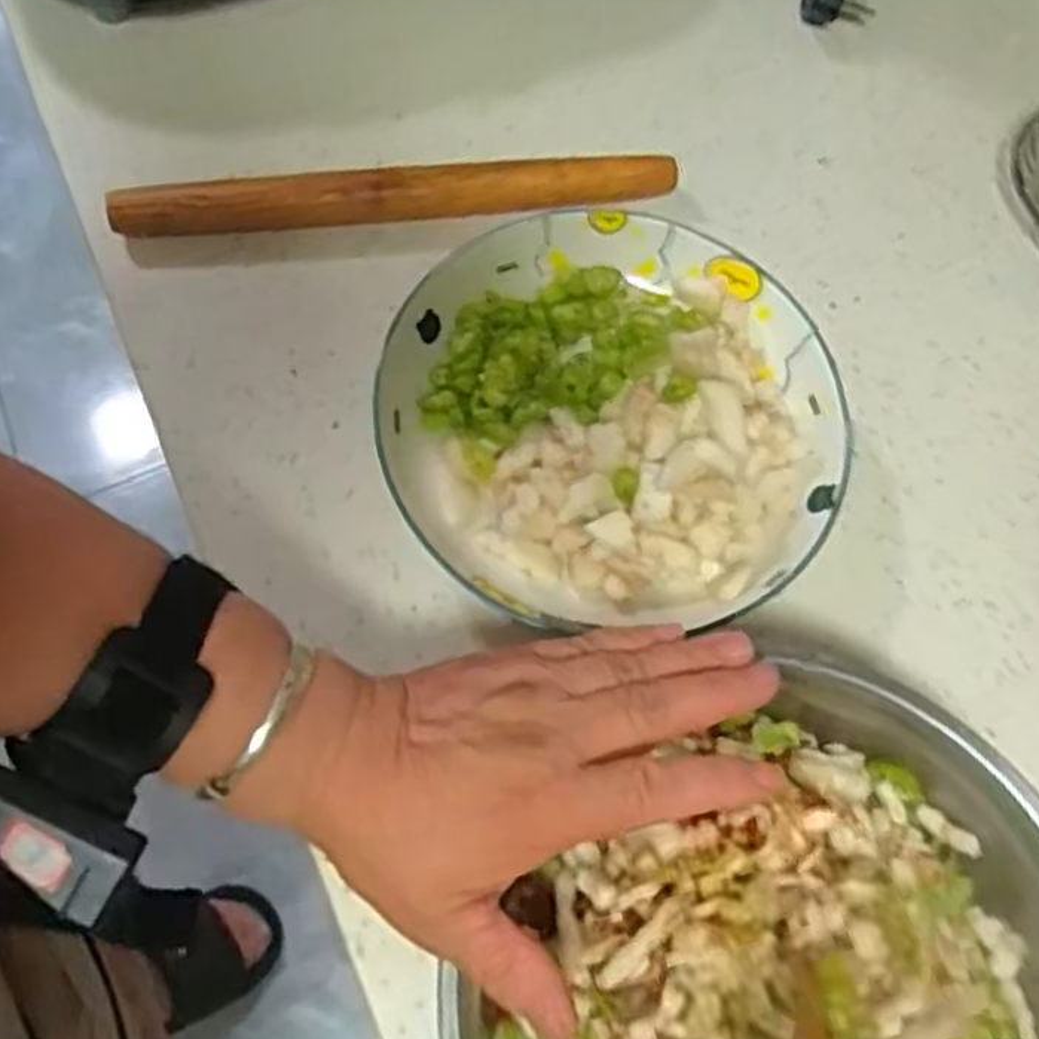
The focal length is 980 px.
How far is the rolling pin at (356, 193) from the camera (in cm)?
49.2
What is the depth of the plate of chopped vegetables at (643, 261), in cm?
43.0
